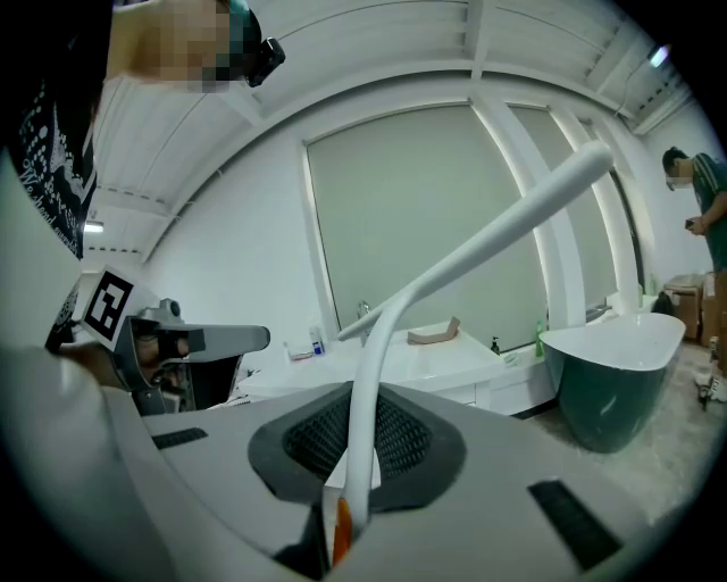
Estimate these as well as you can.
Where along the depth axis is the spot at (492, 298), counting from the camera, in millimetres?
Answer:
985mm
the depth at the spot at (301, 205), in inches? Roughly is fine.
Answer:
42in
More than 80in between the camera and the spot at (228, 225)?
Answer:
no
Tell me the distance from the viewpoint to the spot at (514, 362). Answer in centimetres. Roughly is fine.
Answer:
81cm
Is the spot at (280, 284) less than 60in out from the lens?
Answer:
yes
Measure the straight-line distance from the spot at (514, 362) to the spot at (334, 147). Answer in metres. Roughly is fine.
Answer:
2.03m
